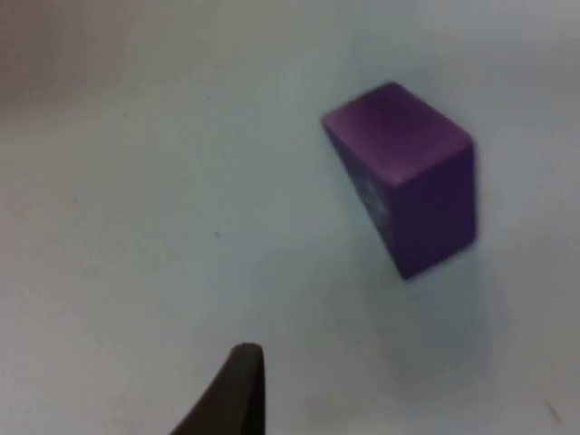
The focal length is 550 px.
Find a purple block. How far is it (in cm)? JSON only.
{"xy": [408, 159], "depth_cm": 15.6}
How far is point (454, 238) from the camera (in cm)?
18.1
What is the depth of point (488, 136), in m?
0.195
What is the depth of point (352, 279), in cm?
18.3
